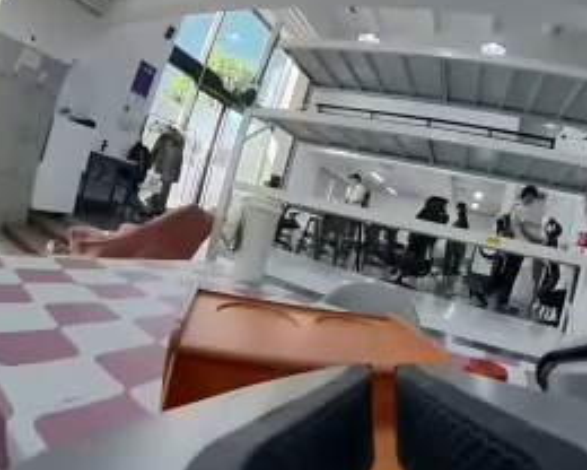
<question>What's the range from the camera to pixel x=287, y=172, in m? Format: JSON</question>
<answer>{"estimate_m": 2.39}</answer>
<question>Tell me how far it is between pixel x=287, y=172 and pixel x=583, y=53. Use m. Format: JSON</question>
<answer>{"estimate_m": 5.58}</answer>
<question>Give me the depth of pixel x=583, y=53. Use m. Format: JSON</question>
<answer>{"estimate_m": 3.83}</answer>
